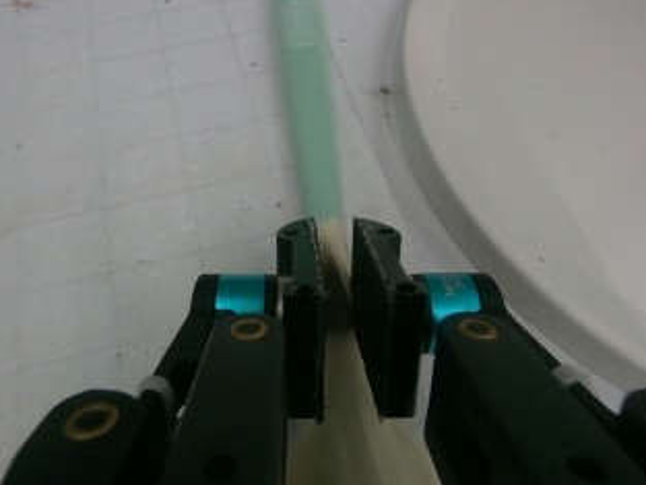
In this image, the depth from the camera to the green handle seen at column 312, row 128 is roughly 13.6 centimetres.
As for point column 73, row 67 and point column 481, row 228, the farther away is point column 73, row 67.
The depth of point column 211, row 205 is 12.3 centimetres.
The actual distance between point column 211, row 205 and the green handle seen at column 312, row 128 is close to 3.9 centimetres.
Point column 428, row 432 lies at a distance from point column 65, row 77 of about 15.0 centimetres.
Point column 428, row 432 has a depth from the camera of 7.4 centimetres.
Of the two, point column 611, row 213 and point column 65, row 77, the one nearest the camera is point column 611, row 213.
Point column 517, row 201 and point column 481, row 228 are 1.2 centimetres apart.
